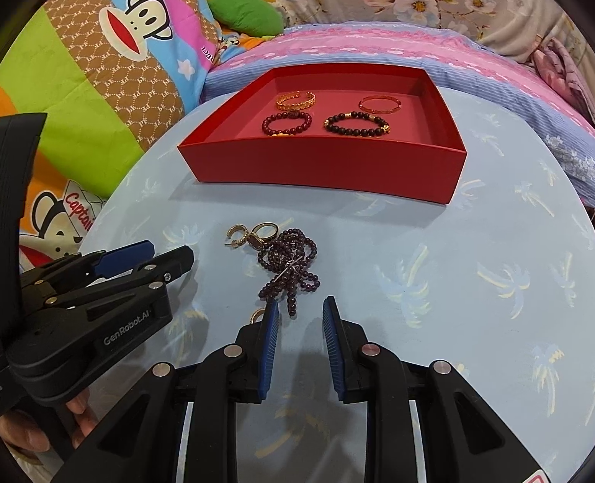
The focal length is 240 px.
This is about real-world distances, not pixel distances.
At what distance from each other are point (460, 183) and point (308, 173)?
13.5 centimetres

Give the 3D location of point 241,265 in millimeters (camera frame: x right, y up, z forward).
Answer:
(-40, -17, 167)

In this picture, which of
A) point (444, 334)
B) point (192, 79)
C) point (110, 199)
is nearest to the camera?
point (444, 334)

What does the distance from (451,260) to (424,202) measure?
53 millimetres

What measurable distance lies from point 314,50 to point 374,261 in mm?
541

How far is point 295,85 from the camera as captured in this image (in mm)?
331

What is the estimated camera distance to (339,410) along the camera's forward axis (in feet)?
0.334

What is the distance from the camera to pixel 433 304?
12.3 centimetres

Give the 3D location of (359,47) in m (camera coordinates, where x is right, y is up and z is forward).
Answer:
(0.145, 0.459, 0.407)

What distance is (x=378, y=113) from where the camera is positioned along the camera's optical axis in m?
0.254

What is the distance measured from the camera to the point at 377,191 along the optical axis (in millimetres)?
174

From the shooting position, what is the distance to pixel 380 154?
0.145m

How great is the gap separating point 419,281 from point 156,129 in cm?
47.4

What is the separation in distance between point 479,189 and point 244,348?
217 millimetres

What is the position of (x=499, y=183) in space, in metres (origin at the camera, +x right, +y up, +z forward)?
(0.193, 0.057, 0.161)

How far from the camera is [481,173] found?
17.2 cm

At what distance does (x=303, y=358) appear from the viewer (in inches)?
4.83

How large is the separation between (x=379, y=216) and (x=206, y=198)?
159mm

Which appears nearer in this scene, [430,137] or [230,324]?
[230,324]

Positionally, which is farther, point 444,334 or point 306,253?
point 306,253

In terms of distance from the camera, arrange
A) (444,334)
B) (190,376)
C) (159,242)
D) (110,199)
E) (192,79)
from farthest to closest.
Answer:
(192,79)
(110,199)
(159,242)
(444,334)
(190,376)

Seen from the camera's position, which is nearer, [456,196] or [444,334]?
[444,334]

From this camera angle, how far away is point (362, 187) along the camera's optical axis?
0.176m
